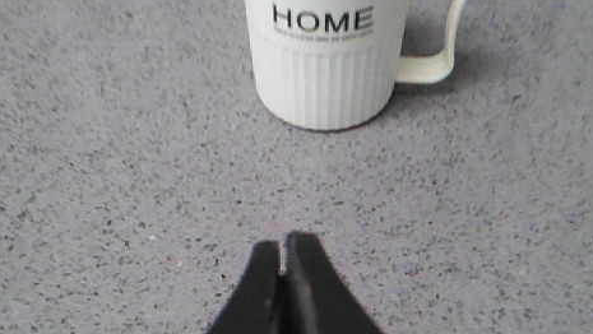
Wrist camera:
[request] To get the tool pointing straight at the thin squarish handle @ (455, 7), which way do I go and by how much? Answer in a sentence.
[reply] Move 78 millimeters to the right and 15 millimeters up to align with the thin squarish handle @ (455, 7).
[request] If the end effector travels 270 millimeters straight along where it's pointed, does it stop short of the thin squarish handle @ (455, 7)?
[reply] nope
